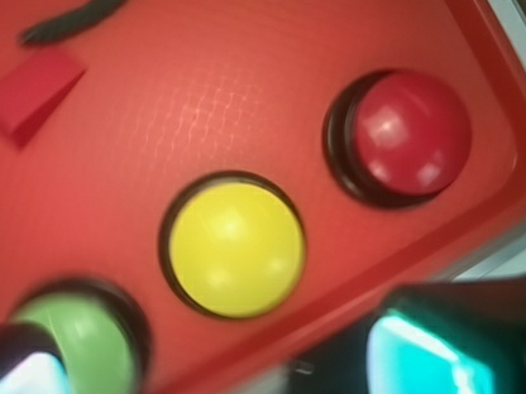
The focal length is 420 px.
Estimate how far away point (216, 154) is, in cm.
26.1
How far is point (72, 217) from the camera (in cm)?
25.5
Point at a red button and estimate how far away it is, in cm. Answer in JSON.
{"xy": [406, 133], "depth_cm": 23.4}
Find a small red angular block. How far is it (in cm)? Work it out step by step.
Location: (29, 97)
Edge pixels: (10, 73), (53, 109)
Apparent size = √((53 - 10)² + (109 - 73)²) = 56 px
Real size ≈ 3.3 cm
Distance from the camera = focal length × real size / apparent size = 420 × 3.3 / 56 = 24.8 cm
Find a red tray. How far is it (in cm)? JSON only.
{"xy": [157, 130], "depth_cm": 26.0}
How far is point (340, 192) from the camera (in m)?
0.27
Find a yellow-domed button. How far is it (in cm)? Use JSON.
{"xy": [234, 248], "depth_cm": 22.1}
